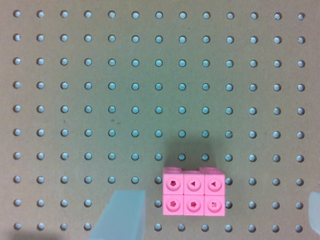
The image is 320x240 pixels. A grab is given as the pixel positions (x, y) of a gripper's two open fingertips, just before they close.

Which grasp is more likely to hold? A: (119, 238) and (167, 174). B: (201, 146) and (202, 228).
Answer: B

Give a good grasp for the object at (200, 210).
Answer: [[152, 197], [229, 175]]

